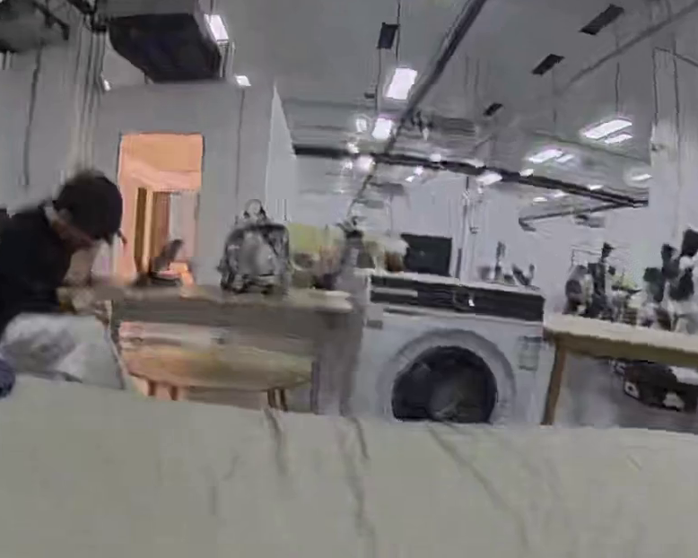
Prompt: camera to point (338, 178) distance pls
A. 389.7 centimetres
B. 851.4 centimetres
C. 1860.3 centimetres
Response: B

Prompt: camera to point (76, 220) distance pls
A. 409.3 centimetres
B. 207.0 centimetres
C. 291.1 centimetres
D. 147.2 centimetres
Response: D

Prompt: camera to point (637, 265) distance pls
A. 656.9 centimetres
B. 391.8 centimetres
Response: A

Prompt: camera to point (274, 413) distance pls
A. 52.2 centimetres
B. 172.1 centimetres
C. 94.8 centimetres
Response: C

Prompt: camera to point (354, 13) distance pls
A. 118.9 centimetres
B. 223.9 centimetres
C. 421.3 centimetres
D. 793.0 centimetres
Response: D

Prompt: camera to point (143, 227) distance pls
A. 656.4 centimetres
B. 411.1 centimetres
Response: A

